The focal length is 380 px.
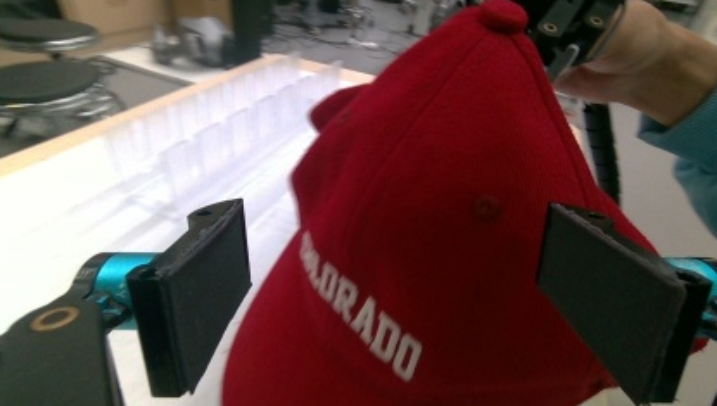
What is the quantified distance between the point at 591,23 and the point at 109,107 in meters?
1.845

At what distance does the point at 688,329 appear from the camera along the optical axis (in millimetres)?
56

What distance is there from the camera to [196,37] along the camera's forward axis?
7.618ft

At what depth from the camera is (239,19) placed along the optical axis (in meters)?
1.523

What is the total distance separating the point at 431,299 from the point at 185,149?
0.248m

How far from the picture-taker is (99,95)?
1091mm

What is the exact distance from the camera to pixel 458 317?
133 millimetres

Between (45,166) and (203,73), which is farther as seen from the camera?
(203,73)

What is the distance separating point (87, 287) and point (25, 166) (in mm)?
448

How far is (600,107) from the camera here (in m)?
0.263

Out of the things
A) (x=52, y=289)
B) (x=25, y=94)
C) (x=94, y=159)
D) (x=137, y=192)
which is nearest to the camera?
(x=52, y=289)

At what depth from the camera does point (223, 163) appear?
1.169 ft

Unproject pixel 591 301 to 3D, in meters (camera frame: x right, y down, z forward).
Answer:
(0.046, 0.020, 0.074)

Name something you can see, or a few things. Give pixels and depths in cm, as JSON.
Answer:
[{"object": "cap", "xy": [439, 254], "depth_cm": 13.2}]

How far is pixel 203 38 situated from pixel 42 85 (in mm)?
1472

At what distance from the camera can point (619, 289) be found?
0.066 meters

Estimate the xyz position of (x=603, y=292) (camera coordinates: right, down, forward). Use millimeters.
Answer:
(46, 17, 70)

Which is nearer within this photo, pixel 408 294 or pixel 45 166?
pixel 408 294
